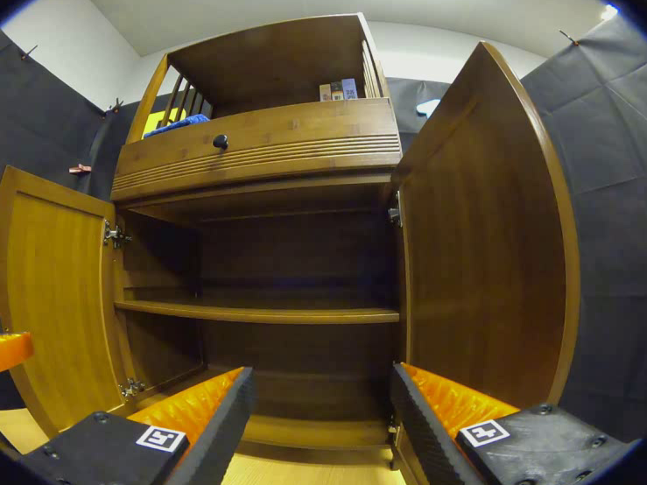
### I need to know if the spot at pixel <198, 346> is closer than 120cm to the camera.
Yes

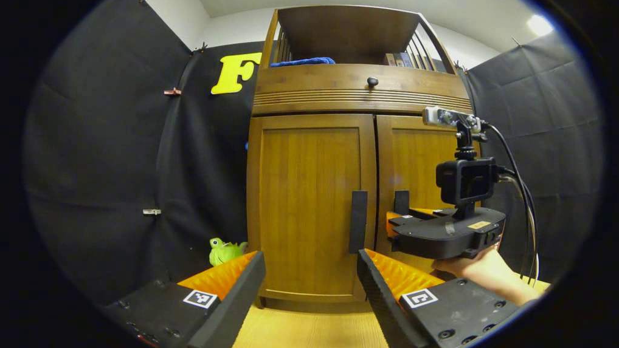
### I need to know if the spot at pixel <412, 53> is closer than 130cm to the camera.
Yes

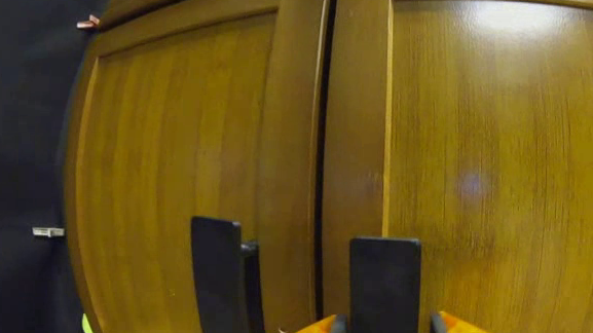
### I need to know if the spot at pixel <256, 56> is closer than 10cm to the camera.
No

